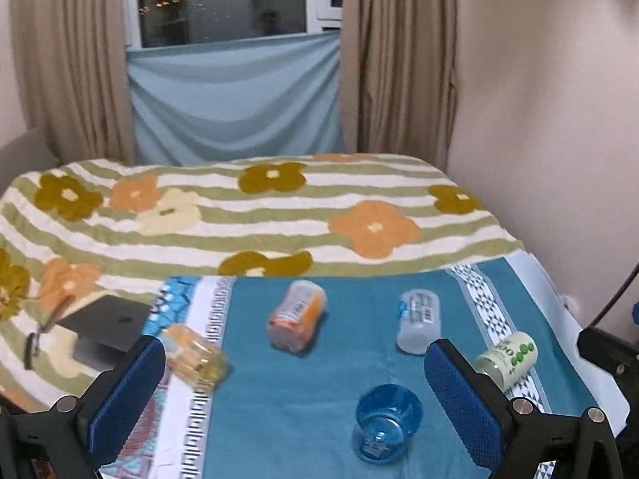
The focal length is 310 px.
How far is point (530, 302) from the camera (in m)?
0.433
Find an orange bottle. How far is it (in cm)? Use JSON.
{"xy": [296, 322], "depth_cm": 37.6}
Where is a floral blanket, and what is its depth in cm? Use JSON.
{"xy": [249, 210], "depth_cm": 102.4}
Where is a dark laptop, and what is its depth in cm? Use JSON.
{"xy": [109, 320], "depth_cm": 59.5}
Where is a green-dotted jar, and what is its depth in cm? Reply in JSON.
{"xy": [507, 360], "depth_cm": 29.5}
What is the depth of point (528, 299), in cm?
43.9
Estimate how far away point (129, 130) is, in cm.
135.6
